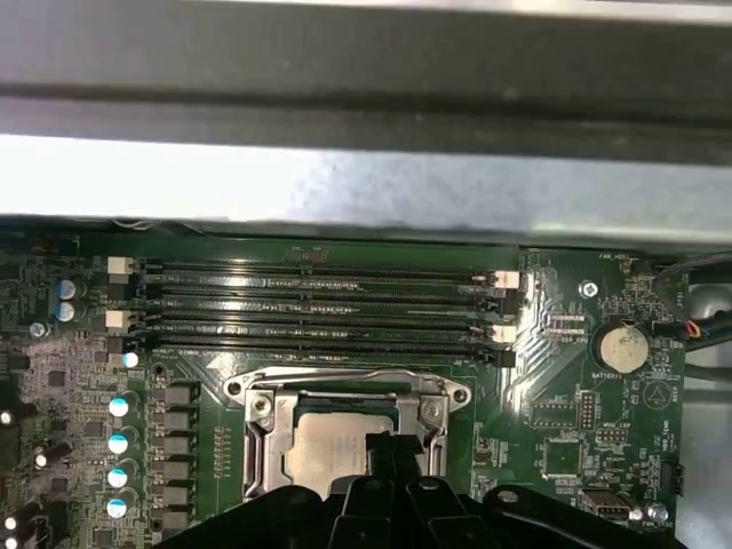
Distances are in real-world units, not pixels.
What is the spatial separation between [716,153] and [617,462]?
0.195 metres

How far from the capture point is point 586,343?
192mm

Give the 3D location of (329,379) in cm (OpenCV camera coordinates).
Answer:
(-1.5, 4.1, 18.8)

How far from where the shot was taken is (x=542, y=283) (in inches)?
7.53

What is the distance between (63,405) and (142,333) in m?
0.050

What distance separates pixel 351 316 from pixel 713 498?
0.624 feet

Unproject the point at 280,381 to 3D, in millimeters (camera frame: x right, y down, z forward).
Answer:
(-35, 42, 188)

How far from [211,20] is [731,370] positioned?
261mm

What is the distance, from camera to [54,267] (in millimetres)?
189

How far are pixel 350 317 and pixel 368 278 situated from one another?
0.018 m

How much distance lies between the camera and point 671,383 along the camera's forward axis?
0.634 ft

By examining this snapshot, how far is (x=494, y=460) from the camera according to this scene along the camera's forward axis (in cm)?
19.3

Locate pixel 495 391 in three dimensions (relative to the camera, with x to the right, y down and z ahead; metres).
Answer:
(0.055, 0.047, 0.192)

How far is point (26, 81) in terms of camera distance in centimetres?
3.8

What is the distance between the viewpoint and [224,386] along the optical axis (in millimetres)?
190

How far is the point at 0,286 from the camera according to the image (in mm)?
189

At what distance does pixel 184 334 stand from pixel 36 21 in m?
0.164

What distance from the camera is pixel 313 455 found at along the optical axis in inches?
7.26
